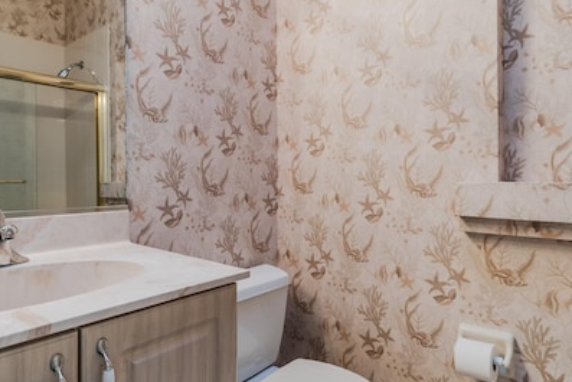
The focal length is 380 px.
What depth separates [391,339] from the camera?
138 cm

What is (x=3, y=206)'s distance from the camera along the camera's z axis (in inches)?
38.0

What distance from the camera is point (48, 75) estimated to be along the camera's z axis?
1054mm

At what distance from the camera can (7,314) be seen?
1.92ft

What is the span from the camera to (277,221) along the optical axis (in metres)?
1.69

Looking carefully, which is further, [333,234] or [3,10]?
[333,234]

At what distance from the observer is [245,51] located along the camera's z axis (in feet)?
4.95

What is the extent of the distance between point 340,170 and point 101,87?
2.88 feet

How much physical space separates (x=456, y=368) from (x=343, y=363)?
0.48m

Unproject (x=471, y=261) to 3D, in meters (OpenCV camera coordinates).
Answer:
(0.58, 0.22, 1.20)

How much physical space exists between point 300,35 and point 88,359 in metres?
1.38

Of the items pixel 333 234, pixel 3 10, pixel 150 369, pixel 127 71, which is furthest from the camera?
pixel 333 234

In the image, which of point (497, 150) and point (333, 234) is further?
point (333, 234)

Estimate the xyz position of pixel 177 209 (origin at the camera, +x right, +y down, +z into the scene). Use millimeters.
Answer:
(-371, 62, 1307)

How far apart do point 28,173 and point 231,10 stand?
920 mm

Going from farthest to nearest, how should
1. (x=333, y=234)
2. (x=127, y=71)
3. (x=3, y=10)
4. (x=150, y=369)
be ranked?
1. (x=333, y=234)
2. (x=127, y=71)
3. (x=3, y=10)
4. (x=150, y=369)

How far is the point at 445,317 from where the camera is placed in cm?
126

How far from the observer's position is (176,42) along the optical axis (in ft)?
4.18

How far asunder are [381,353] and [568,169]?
86 centimetres

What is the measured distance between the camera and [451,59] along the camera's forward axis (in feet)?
3.91

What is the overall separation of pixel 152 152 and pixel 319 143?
65cm

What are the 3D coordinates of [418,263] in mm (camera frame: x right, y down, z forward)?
(447, 240, 1301)

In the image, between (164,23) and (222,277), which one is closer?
(222,277)
